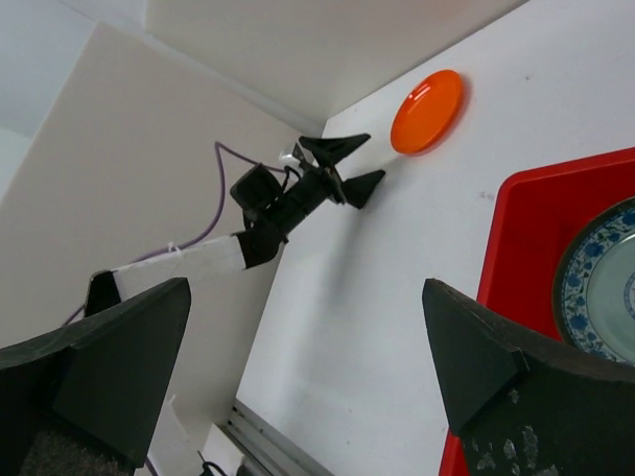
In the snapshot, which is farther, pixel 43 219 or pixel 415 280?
pixel 43 219

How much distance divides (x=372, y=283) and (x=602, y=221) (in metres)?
0.352

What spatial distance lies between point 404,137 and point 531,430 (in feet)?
2.177

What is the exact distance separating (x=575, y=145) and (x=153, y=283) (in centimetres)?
53.3

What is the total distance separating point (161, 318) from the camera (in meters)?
0.124

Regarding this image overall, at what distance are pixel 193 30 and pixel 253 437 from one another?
82.8cm

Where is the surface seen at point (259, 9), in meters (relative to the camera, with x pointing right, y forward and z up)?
(-0.107, 0.746, 0.421)

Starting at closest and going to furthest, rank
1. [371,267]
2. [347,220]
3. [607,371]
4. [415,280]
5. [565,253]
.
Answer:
[607,371]
[565,253]
[415,280]
[371,267]
[347,220]

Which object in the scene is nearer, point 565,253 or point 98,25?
point 565,253

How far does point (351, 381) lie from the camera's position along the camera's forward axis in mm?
582

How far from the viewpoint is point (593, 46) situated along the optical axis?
45.0cm

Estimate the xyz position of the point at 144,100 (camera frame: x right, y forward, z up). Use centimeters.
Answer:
(-38.0, 89.5, 30.2)

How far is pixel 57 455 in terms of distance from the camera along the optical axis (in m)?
0.077

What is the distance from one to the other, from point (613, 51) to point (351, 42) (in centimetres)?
45.2

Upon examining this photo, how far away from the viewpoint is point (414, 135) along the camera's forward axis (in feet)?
2.215

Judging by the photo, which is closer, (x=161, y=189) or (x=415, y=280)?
(x=415, y=280)

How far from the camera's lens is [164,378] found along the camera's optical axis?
12.7cm

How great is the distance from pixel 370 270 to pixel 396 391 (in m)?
0.197

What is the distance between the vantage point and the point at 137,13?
85.3cm

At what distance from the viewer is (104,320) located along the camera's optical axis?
0.099 m

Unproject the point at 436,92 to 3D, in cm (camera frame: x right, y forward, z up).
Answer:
(19.4, 66.5, 23.9)

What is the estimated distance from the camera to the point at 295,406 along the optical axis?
2.228ft

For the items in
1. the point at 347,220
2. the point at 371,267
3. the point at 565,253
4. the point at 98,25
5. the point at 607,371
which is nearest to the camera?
the point at 607,371
